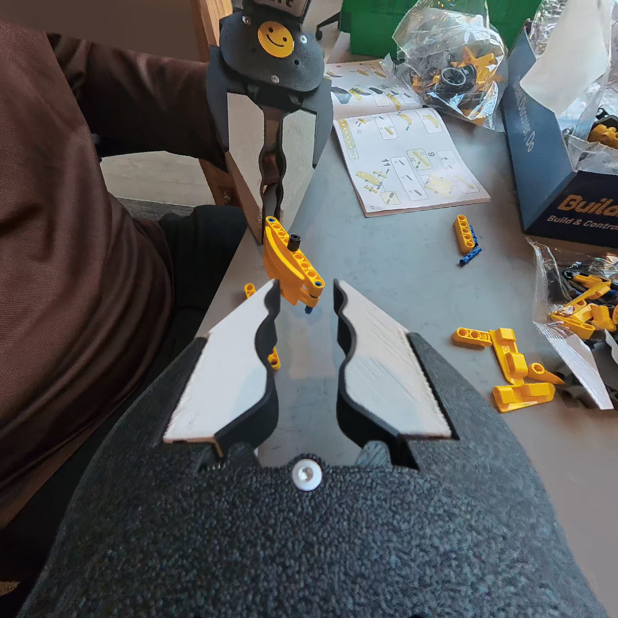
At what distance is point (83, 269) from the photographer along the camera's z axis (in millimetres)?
221

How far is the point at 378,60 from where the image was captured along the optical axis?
0.436m

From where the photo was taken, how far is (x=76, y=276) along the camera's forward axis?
0.709 feet

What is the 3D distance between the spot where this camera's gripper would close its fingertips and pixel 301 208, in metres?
0.136

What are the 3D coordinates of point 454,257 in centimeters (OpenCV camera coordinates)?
(12.5, -4.4, 22.1)

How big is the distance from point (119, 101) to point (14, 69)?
10.7 cm

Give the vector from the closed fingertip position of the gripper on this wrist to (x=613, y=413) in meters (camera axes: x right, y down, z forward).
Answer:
(0.184, 0.077, 0.004)

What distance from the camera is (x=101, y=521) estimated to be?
48mm

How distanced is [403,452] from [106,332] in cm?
27.3

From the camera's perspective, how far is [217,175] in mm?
1018

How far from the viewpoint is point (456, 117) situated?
13.21 inches

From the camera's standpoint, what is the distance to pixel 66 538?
0.152ft

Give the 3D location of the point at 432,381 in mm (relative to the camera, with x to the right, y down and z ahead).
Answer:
(37, 22, 77)

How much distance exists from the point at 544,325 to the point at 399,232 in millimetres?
129

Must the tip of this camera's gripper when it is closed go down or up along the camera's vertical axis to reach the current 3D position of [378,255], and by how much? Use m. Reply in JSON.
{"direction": "up", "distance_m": 0.032}

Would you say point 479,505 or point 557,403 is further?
point 557,403

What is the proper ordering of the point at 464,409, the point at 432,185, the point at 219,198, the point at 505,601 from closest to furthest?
the point at 505,601 → the point at 464,409 → the point at 432,185 → the point at 219,198

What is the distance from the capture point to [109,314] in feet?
0.790

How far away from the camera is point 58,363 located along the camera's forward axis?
0.675 feet

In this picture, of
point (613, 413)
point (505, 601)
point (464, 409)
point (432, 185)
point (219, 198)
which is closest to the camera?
point (505, 601)

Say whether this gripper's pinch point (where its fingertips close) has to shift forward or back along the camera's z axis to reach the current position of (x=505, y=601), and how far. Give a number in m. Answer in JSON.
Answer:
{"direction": "back", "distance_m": 0.115}

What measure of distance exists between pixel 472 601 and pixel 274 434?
0.429 feet

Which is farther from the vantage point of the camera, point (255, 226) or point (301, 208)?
point (301, 208)

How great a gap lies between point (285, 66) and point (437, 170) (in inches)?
7.20

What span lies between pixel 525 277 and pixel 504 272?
0.016 m

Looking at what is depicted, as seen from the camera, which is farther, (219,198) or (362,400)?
(219,198)

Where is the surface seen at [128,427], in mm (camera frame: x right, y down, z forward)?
(-45, 29, 64)
